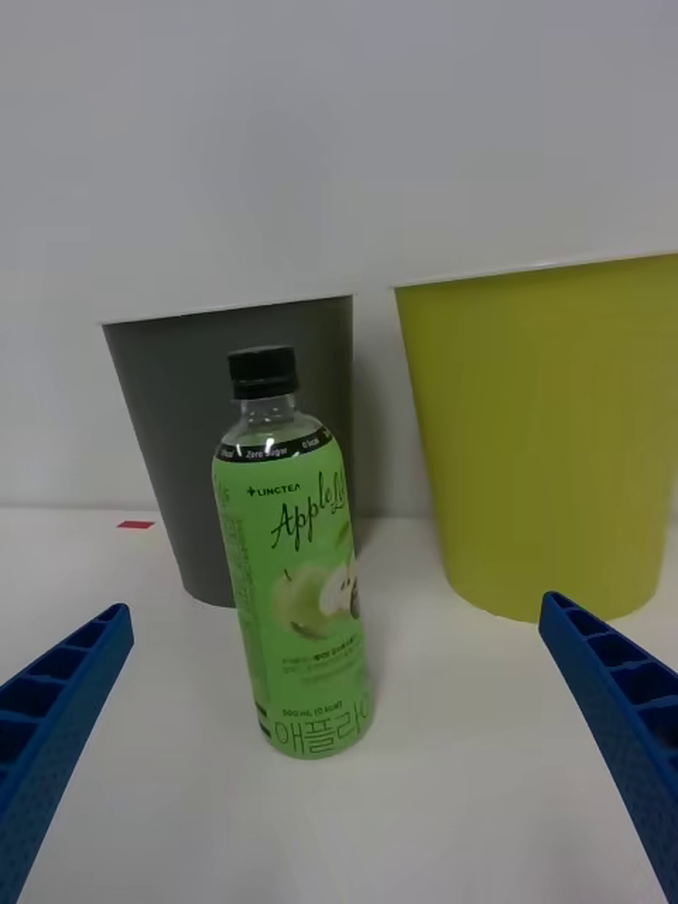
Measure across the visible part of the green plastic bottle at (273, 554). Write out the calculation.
Physical size ~ 5.8 cm
Opposite edges: (230, 560), (351, 544)
Size in the image = sqrt((351 - 230)**2 + (560 - 544)**2) = 122 px
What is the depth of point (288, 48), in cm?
45.0
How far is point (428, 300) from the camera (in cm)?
33.4
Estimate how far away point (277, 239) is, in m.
0.510
